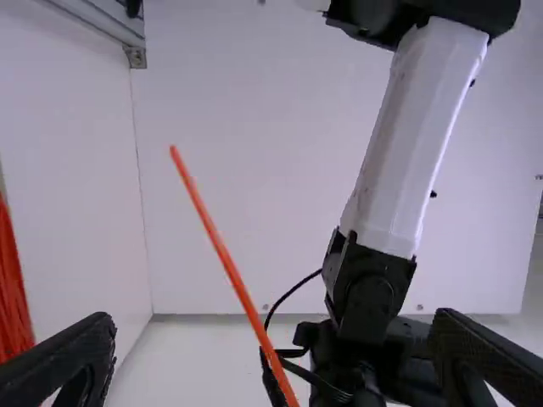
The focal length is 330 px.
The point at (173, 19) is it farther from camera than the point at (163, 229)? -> No.
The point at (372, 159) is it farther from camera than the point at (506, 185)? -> No.
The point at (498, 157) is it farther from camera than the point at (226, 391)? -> Yes.
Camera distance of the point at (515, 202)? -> ~0.817m.
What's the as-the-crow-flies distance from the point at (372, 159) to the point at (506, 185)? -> ~0.728m.
